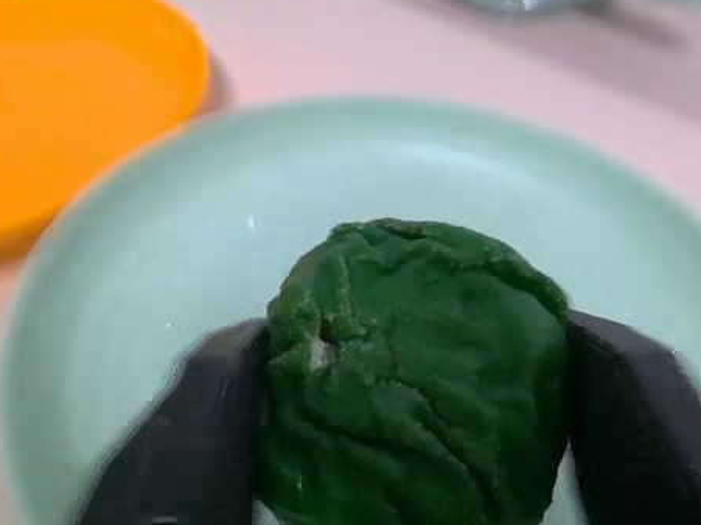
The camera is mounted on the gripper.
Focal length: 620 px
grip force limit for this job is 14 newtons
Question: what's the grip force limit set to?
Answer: 14 newtons

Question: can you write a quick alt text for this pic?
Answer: a wrinkled dark green object between two dark gripper fingers above a pale green plate, with an orange dish off to the side.

Question: Estimate how far from the lens the pale mint green plate located at (x=163, y=255) is. Reply in plain English.
Answer: About 175 mm.

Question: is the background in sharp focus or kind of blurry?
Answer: the background is pretty blurry, especially toward the top of the photo.

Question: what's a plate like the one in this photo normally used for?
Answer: it's normally used for holding or serving food.

